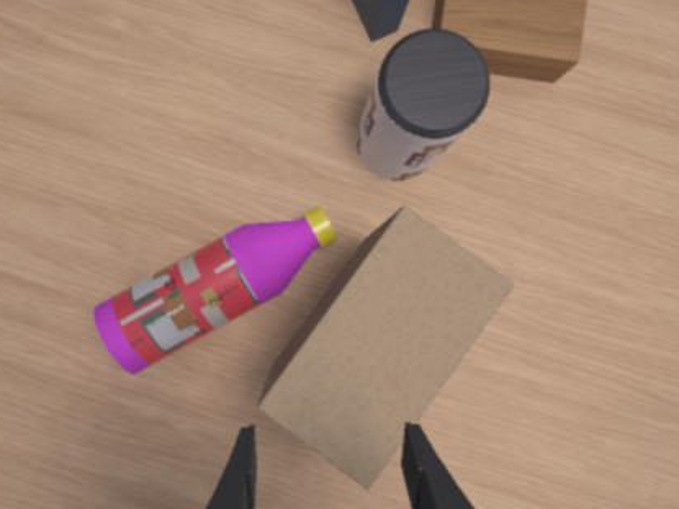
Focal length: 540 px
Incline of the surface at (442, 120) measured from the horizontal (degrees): 1°
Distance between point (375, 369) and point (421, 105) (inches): 6 inches
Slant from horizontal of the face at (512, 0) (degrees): 0°
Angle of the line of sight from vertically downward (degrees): 7°
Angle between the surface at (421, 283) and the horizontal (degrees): 0°
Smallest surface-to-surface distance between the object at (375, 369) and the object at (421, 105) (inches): 2 inches
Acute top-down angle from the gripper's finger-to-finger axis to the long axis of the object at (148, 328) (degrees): 28°
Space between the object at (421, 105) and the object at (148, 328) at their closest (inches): 2 inches
